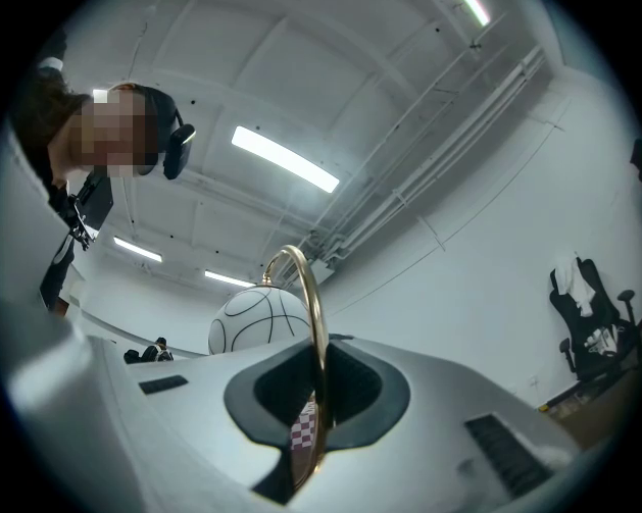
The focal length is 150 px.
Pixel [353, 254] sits 296.6 centimetres from the camera.
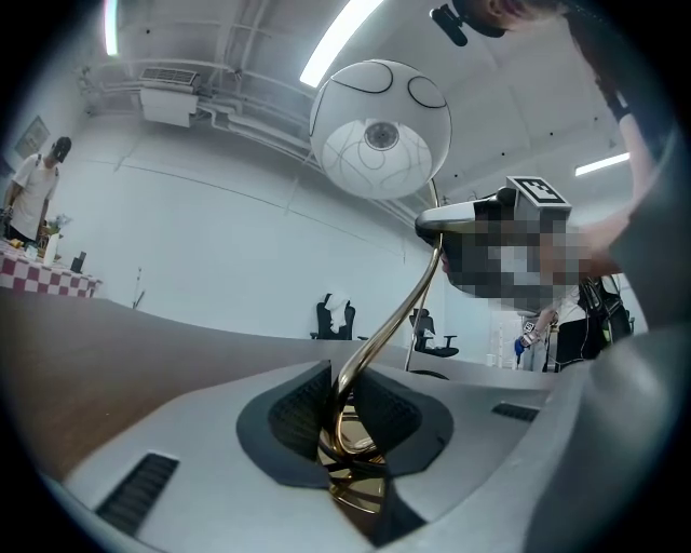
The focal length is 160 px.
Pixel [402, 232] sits 338.9 centimetres from the camera.
